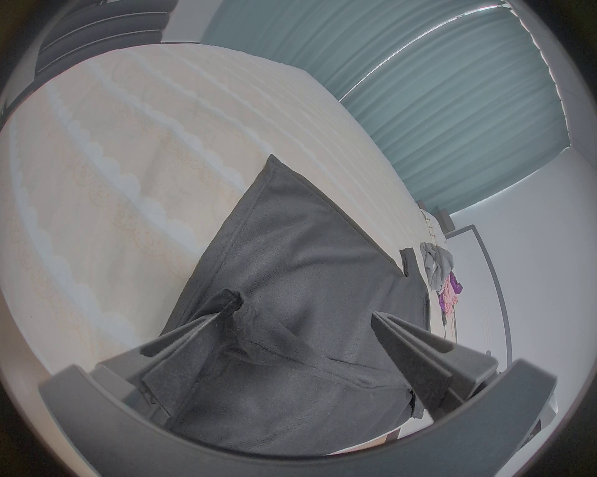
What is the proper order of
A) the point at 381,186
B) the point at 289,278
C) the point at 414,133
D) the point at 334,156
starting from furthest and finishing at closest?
the point at 414,133 → the point at 381,186 → the point at 334,156 → the point at 289,278

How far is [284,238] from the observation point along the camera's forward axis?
157 millimetres

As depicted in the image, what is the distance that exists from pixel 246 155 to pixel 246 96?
0.166 meters

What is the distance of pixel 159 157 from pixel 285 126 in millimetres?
219

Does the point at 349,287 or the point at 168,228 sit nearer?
the point at 168,228

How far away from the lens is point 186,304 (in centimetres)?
9.0

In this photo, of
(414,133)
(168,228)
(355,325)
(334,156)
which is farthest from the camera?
(414,133)

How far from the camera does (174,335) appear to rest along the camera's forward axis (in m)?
0.056

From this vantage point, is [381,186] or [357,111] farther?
[357,111]

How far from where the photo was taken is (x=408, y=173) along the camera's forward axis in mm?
1378

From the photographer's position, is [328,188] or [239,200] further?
[328,188]

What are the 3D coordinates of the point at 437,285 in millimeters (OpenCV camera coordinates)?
(566, 194, 516)

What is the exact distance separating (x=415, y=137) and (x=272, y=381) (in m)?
1.793

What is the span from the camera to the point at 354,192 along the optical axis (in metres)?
0.325

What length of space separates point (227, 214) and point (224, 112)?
6.28 inches

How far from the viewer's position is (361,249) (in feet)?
0.800

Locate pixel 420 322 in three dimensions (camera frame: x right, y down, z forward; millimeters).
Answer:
(335, 231, 343)

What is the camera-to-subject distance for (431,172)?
4.172ft

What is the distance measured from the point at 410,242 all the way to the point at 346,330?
51.7 centimetres

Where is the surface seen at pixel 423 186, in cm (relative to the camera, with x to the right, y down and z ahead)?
(134.4, -55.3, 141.8)

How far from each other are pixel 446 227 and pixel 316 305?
1991 millimetres

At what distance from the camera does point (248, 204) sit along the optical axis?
0.485 ft

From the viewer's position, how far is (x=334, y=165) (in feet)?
1.025
